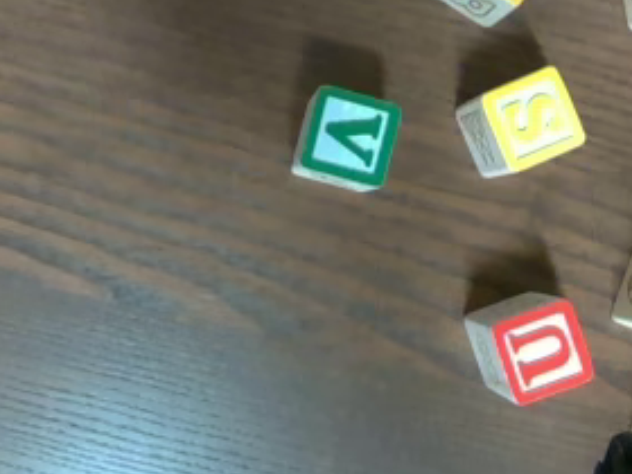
left or right: which way must the yellow cube at <518, 123> shift to be centred horizontally in the frame? Answer: Left
Is the yellow cube at <518, 123> too broad to fit between fingers with a 5.1 centimetres opening? (Y/N) Answer: N
